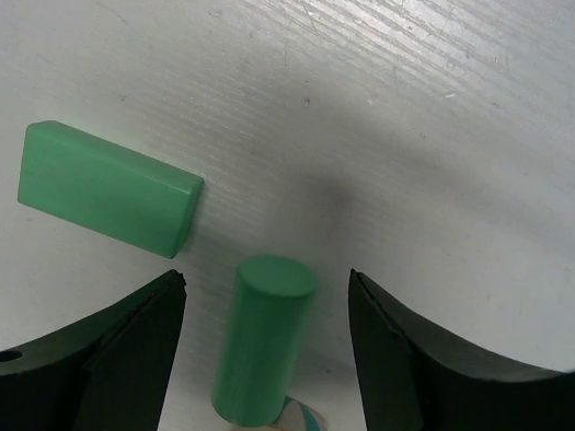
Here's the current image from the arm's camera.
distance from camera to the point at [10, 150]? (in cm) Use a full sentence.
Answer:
The point at [10, 150] appears at a camera distance of 16.1 cm.
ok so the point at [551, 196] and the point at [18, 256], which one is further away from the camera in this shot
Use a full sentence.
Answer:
Of the point at [551, 196] and the point at [18, 256], the more remote from the camera is the point at [18, 256].
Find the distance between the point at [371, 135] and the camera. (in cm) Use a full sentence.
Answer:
The estimated depth of the point at [371, 135] from the camera is 14.9 cm.
